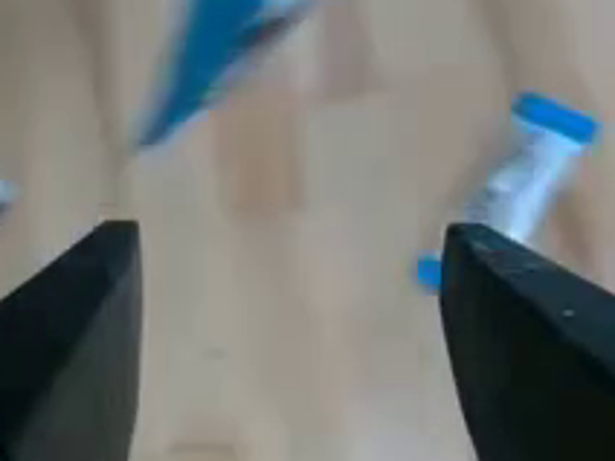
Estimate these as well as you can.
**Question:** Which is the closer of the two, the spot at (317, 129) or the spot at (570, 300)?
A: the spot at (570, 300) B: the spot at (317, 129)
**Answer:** A

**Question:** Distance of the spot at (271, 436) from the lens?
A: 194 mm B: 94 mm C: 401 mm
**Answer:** C

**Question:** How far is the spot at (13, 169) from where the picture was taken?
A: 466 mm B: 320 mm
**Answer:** A

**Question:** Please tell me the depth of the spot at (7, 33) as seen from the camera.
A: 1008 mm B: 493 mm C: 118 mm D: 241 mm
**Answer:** B

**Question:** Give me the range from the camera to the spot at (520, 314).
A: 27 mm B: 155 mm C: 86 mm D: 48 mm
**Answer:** C

